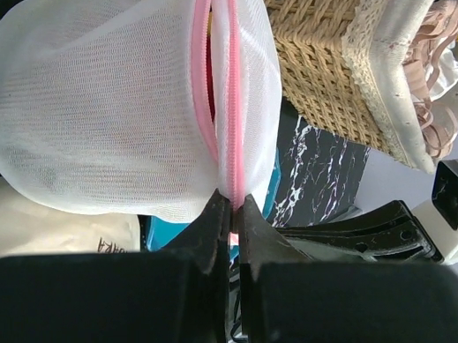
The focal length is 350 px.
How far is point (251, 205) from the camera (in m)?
0.121
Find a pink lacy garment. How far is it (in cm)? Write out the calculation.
Position in the image: (439, 30)
Edges: (426, 148), (439, 1)
Size in pixels = √((439 − 426)² + (148 − 1)²) = 148 px
Real size ≈ 12.9 cm
Depth = focal length × real size ÷ size in pixels = 350 × 12.9 ÷ 148 = 30.5 cm
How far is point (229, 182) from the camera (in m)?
0.126
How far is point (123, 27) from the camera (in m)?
0.135
